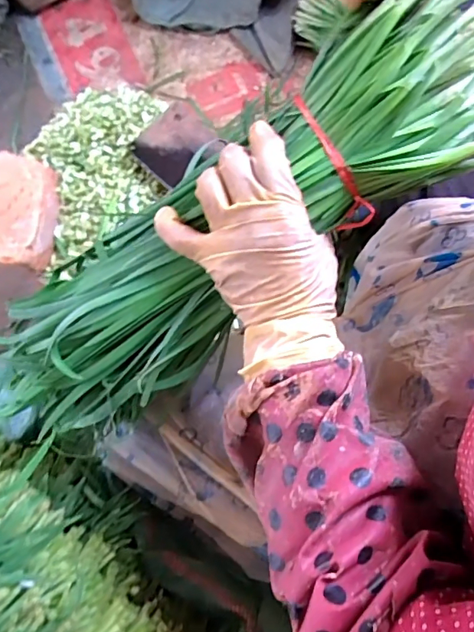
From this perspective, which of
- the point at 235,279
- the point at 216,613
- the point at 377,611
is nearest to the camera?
the point at 377,611

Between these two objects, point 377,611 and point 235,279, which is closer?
point 377,611

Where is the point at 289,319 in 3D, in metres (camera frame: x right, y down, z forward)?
(0.037, 0.004, 0.291)

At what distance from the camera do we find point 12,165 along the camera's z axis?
69.7cm

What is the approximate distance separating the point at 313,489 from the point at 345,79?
24.2 centimetres

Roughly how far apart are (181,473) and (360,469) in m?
0.22

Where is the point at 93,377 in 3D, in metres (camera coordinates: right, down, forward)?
(-0.102, 0.051, 0.385)

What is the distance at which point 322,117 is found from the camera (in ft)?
0.97

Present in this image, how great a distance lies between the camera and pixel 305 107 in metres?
0.31

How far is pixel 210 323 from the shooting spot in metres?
0.35

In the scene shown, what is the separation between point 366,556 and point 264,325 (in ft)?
0.48

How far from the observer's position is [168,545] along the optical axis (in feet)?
1.66

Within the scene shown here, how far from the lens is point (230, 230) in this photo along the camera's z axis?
0.30 metres

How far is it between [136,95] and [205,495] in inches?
22.78

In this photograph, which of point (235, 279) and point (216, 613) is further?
point (216, 613)

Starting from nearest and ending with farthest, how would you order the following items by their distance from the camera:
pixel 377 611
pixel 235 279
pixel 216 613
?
1. pixel 377 611
2. pixel 235 279
3. pixel 216 613

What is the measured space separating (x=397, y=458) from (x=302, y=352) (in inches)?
3.38

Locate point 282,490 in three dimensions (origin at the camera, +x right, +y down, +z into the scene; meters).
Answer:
(0.030, 0.102, 0.262)

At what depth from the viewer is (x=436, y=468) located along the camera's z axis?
288mm

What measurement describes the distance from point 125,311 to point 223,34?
0.90 m

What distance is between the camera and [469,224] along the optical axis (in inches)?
16.63

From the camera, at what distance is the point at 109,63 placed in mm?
1090
